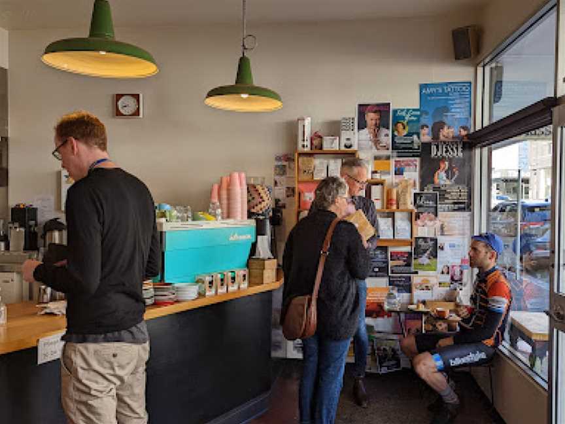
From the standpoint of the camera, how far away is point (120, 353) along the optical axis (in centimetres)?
223

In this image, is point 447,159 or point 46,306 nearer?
point 46,306

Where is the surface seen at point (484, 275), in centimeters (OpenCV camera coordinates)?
(138, 43, 370)

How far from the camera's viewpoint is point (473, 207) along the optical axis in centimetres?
513

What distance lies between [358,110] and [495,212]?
1.63m

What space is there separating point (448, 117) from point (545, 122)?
1.86 meters

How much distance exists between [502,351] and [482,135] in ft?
5.88

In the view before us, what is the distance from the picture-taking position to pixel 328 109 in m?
5.38

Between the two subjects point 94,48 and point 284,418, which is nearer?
point 94,48

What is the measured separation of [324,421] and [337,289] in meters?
0.84

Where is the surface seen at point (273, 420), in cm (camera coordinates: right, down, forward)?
(-6, 153, 397)

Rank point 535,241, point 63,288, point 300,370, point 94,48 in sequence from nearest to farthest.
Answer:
point 63,288, point 94,48, point 535,241, point 300,370

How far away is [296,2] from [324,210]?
246 centimetres

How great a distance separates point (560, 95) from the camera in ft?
10.0

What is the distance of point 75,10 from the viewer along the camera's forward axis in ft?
16.9

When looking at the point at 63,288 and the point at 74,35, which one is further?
the point at 74,35

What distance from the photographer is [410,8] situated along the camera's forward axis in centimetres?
498

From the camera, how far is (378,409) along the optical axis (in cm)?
421

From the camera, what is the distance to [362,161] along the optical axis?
432 cm

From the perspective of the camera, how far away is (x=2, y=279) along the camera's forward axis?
12.2ft

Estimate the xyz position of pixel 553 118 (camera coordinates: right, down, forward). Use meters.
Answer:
(1.54, -0.53, 3.07)

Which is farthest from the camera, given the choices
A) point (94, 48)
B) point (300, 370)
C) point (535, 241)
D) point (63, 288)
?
point (300, 370)

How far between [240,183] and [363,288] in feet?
4.45
